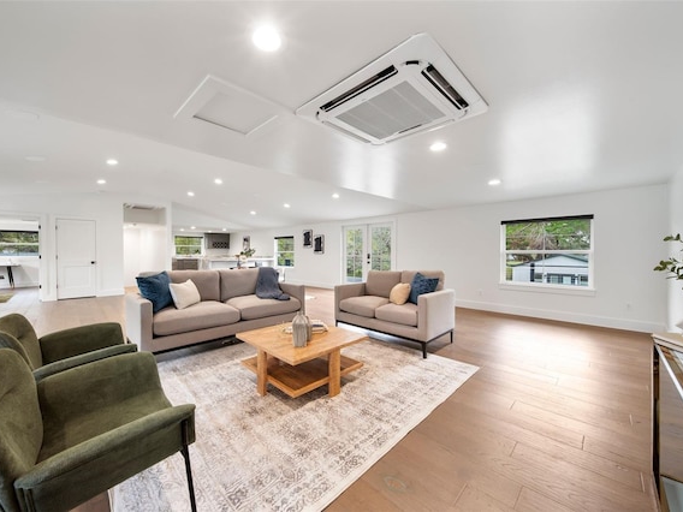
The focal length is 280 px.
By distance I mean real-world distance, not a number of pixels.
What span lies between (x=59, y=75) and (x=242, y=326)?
261 cm

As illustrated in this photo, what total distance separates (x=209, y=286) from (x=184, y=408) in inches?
108

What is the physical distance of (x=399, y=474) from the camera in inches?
59.5

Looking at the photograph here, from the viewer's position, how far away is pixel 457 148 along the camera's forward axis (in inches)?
108

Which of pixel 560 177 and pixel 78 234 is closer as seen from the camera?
pixel 560 177

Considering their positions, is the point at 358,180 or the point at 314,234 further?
the point at 314,234

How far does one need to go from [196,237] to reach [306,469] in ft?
41.9

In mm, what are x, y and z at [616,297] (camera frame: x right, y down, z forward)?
(4056, 614, 4360)

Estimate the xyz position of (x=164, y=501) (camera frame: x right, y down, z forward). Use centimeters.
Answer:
(-83, 115, 129)

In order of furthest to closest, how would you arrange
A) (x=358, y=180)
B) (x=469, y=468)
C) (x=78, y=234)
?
(x=78, y=234) → (x=358, y=180) → (x=469, y=468)

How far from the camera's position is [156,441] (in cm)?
107

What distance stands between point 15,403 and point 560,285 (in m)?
6.21

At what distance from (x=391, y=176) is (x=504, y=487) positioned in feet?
10.5

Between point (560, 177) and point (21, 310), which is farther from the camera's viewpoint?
point (21, 310)

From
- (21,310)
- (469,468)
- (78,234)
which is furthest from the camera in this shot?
(78,234)

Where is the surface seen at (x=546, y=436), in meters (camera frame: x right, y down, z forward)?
(1.30, 1.15, 1.85)

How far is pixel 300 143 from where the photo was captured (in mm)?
2613

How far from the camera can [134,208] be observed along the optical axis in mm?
8118

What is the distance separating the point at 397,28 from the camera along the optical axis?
4.12 feet

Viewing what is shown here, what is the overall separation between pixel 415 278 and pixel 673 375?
247 centimetres

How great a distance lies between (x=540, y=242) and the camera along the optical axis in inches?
199

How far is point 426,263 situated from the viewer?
21.2 feet

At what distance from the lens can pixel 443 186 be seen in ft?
14.0
